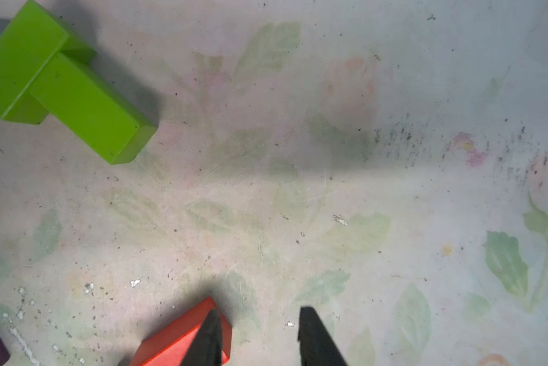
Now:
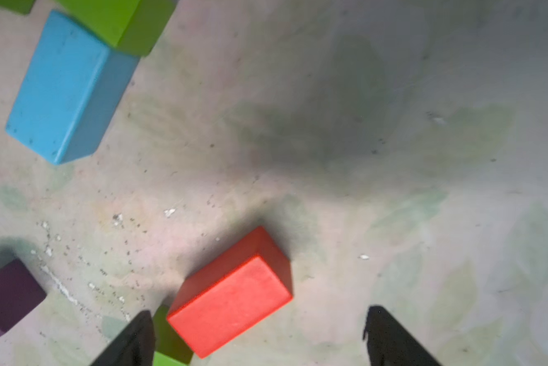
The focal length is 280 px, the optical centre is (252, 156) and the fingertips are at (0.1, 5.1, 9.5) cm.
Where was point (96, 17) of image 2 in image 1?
[99, 143]
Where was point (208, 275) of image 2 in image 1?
[162, 339]
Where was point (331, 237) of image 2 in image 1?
[265, 307]
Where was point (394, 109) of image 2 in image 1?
[311, 212]
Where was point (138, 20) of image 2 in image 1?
[130, 145]
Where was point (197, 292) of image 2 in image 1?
[152, 354]
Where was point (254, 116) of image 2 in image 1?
[210, 210]
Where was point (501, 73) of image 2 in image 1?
[380, 193]
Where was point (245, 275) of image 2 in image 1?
[193, 339]
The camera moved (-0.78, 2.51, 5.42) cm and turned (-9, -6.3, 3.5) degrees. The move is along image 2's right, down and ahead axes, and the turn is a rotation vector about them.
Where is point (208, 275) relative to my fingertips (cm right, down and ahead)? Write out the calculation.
Match in image 1: (162, 339)
Lens distortion: small
With the camera's turn undone = (162, 339) rotated by (9, 6.3, -3.5) degrees = (210, 282)
Shift in y = 282 - 275 = 7 px, too small to triangulate
Depth by eye ≈ 15.1 cm
Right of the camera ≈ -2.4 cm
Down from the camera ≈ 6.0 cm
From the fingertips = (right, down, depth) - fingertips = (-2.4, 6.0, 15.1) - (0.1, 5.1, 9.5) = (-2.5, 0.9, 5.6) cm
If I closed now, would that point be between the fingertips? no
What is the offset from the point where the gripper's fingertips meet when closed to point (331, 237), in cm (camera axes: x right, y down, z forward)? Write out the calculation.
Match in image 1: (265, 307)
Lens distortion: small
With the camera's turn undone = (265, 307) rotated by (9, 6.3, -3.5) degrees = (302, 254)
Shift in x = 302 - 331 = -29 px
Pixels from centre = 302 - 252 = 50 px
Depth = (focal length * move right - pixels from centre * move ahead) / shift = (280 * (-0.78) - 50 * 5.42) / (-29) = (-218.4 - 271) / (-29) = -489.4 / (-29) = 16.9 cm
Right of the camera ≈ 4.8 cm
Down from the camera ≈ 4.6 cm
From the fingertips = (right, down, depth) - fingertips = (4.8, 4.6, 16.9) - (0.1, 5.1, 9.5) = (4.7, -0.5, 7.4) cm
If I closed now, would that point be between the fingertips? no
